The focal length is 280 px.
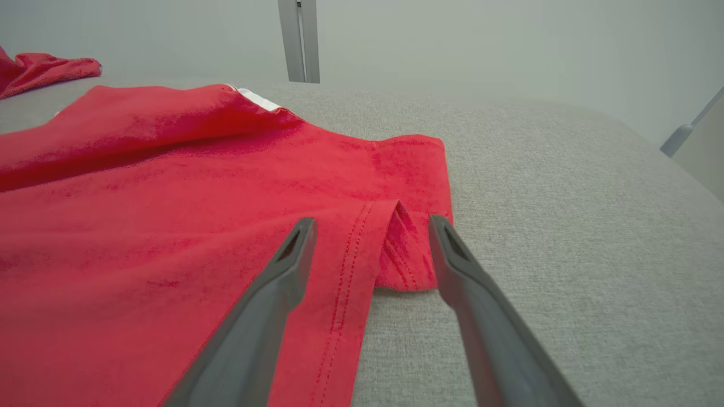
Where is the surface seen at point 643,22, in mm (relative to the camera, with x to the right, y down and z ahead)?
(580, -372, 539)

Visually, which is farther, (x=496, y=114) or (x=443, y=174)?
(x=496, y=114)

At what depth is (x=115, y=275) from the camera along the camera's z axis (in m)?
0.147

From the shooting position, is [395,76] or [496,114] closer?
[496,114]

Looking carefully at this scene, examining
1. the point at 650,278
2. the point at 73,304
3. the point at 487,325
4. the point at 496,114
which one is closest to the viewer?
the point at 487,325

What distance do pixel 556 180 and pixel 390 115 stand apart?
0.172 metres

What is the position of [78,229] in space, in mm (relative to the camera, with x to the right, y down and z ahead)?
(-176, 17, 166)

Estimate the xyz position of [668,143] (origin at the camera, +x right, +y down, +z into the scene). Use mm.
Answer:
(821, -159, 713)

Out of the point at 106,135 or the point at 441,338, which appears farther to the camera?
the point at 106,135

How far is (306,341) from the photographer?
13.8 cm

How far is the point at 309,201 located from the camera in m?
0.195

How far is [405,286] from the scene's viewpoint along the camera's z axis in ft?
0.518

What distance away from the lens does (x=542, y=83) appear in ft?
2.098

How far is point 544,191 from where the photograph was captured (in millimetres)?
232

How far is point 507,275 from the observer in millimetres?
174

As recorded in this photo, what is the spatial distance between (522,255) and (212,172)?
8.88 inches

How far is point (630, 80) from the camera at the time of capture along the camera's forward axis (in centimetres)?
61.9

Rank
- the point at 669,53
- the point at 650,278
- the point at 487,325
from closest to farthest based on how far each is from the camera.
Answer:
the point at 487,325
the point at 650,278
the point at 669,53

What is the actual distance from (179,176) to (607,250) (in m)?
0.312

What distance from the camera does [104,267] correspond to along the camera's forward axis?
153 mm

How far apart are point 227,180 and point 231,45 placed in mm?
568

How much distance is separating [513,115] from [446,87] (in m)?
0.360

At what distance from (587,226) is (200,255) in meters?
0.264
